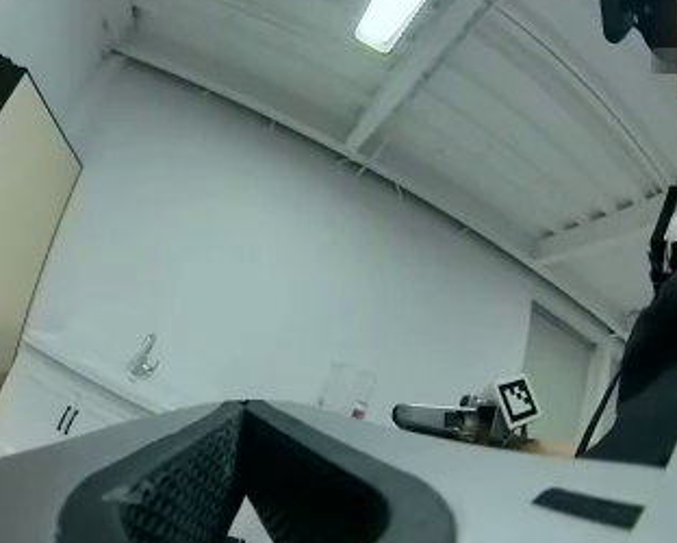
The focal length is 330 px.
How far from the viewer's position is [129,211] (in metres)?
1.75

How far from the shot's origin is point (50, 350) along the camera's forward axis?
103.4 cm

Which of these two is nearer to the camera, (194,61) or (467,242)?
(194,61)

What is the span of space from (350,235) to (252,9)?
163.1cm

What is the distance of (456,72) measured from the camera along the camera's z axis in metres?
1.75

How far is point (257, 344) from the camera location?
195.0 cm

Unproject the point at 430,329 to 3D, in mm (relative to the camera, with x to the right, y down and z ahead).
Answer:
(686, 423, 2513)

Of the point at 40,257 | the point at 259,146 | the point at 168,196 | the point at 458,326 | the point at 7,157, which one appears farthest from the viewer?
the point at 458,326

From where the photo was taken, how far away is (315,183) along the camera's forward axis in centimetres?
236.8

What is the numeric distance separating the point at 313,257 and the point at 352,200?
22.05 inches

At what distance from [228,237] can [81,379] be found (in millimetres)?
1211

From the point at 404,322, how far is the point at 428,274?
1.440 ft

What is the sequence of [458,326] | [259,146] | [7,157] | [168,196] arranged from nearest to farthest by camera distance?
[7,157] → [168,196] → [259,146] → [458,326]

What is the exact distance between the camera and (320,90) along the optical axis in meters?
2.13

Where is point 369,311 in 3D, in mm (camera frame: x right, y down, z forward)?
(218, 275, 2327)

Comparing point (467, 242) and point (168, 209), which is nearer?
point (168, 209)

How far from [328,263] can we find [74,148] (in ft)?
6.32

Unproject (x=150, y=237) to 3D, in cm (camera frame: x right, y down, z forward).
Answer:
(-114.1, -20.1, 178.9)

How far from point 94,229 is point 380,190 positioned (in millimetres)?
2094

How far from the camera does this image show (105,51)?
173.8 cm

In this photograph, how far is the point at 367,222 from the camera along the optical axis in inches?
97.47

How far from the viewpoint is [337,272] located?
7.484ft

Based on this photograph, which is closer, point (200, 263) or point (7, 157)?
point (7, 157)
